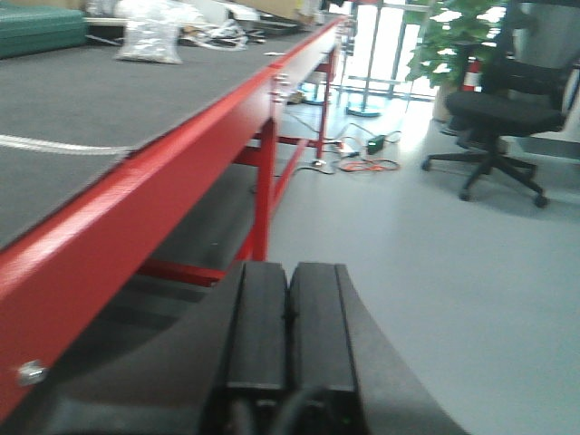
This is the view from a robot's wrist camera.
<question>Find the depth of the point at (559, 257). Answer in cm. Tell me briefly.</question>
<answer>The depth of the point at (559, 257) is 201.3 cm.</answer>
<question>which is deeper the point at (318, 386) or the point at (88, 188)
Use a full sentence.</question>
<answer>Of the point at (318, 386) and the point at (88, 188), the more remote from the camera is the point at (88, 188).</answer>
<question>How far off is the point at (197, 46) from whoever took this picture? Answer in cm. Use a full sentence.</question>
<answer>Seen from the camera, the point at (197, 46) lies at a depth of 108.1 cm.</answer>
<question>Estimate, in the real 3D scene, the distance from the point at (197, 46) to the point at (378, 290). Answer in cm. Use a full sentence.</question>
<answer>The point at (378, 290) lies at a distance from the point at (197, 46) of about 111.2 cm.</answer>
